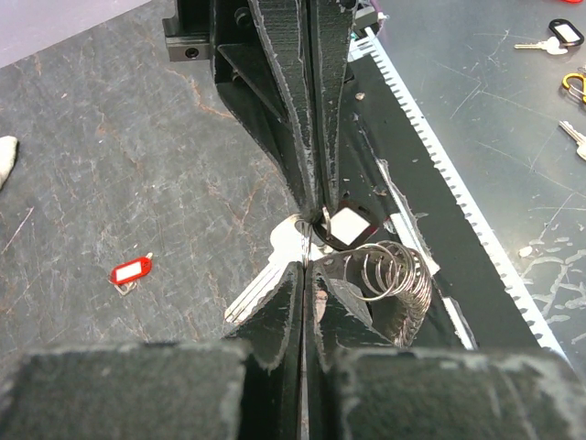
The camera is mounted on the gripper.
farther from lens, the spot at pixel <449, 65> or the spot at pixel <5, 241>: The spot at pixel <5, 241>.
true distance the spot at pixel <372, 175> to the spot at pixel <96, 295>: 33.0cm.
deeper object, the spot at pixel <372, 175> vs the spot at pixel <148, 122>: The spot at pixel <148, 122>.
depth at the spot at pixel <370, 137>: 43.5cm.
the spot at pixel <449, 65> / the spot at pixel <226, 263> distance: 33.8cm.
